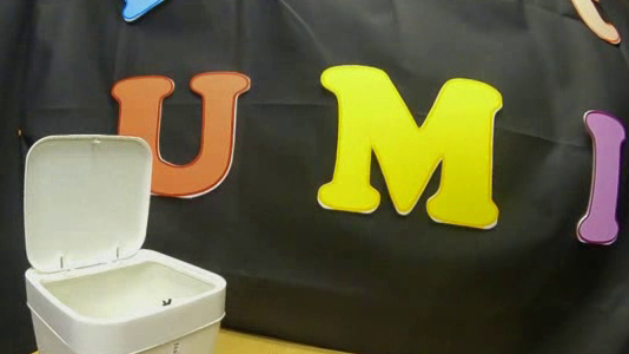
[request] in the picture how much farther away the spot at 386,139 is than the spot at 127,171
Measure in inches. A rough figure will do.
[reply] 8
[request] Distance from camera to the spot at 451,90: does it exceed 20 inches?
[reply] Yes.
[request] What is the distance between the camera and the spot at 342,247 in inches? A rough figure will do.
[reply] 27
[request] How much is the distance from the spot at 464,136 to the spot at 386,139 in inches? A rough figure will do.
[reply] 6
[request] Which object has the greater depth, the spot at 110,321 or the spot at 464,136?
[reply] spot at 464,136
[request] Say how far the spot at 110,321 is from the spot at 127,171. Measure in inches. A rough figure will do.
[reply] 10
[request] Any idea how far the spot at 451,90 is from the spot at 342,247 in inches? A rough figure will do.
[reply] 15
